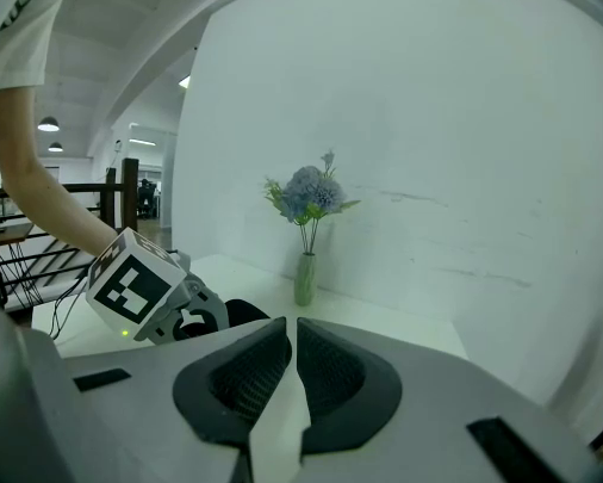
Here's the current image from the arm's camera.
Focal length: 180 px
Question: When you look at this photo, can you tell me which of the two, point (145, 105) or point (311, 259), is positioned farther away from the camera that took it?
Answer: Point (145, 105)

Question: When you look at this photo, can you tell me which of the two, point (385, 301) or point (211, 181), is positioned farther away from the camera that took it?
Answer: Point (211, 181)

Question: When you look at this photo, can you tell me which of the two, point (358, 152) or point (238, 193), is positioned farther away from the camera that took it?
Answer: Point (238, 193)

Question: How far back from the lens is point (334, 117)? (Unit: cm)
Answer: Around 39 cm

